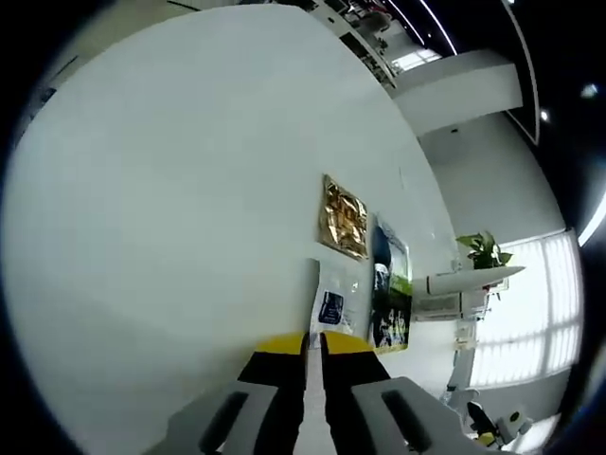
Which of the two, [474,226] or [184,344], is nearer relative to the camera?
[184,344]

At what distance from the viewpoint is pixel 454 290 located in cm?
20.7

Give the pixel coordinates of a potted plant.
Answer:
(485, 250)

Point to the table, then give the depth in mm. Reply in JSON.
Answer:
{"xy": [170, 209], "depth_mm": 83}

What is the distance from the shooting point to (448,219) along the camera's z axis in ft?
3.743

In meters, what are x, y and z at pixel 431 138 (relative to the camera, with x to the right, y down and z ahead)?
(1.991, -1.679, 2.584)

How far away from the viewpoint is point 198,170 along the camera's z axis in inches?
3.81

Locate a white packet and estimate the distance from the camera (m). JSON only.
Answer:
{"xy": [333, 308], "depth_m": 0.149}

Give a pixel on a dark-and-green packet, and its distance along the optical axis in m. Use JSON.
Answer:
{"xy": [390, 289], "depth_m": 0.212}

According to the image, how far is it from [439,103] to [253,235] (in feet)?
9.018

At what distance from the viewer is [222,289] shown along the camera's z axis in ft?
0.318

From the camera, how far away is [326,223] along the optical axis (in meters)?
0.163

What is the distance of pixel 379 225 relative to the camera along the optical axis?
0.741ft

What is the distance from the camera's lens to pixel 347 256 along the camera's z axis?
180 millimetres

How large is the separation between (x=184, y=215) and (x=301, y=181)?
9.5 cm

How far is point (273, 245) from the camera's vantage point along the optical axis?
0.126m

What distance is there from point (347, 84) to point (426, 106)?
2377mm

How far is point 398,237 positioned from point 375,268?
0.113m

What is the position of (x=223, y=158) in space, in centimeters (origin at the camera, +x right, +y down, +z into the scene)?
(-5.5, -5.1, 11.0)

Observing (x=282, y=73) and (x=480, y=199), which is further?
(x=480, y=199)

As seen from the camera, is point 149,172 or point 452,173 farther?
point 452,173
